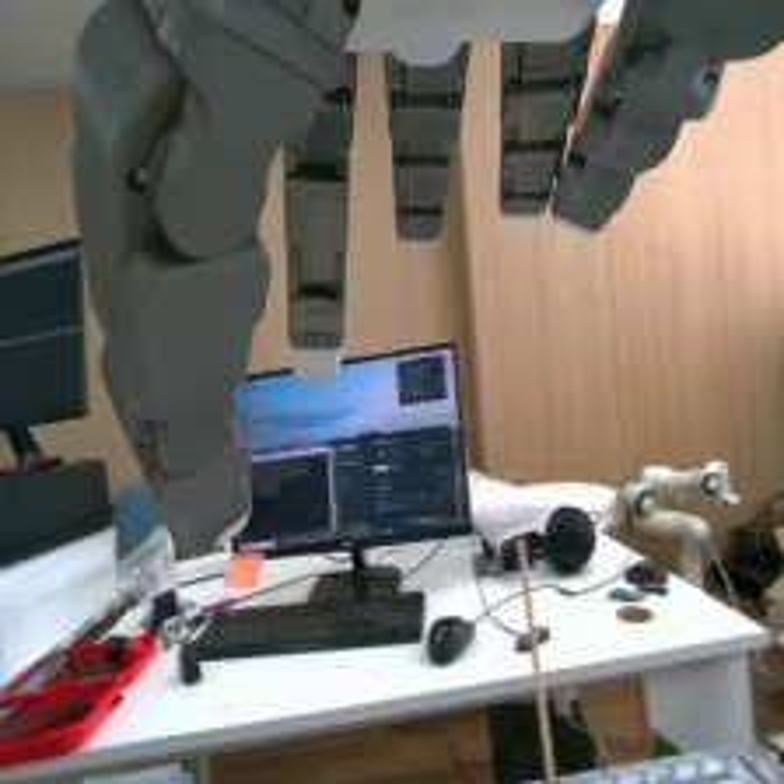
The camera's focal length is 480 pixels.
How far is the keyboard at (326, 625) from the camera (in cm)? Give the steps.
Real span ~ 43.5 cm
Edges: (196, 639), (422, 616)
Span in pixels = sqrt((422 - 196)**2 + (639 - 616)**2) = 227 px
Distance = focal length * real span / span in pixels = 480 * 43.5 / 227 = 92.0 cm
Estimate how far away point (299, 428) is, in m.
1.10
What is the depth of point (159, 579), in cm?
111.4
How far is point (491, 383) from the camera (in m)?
2.58
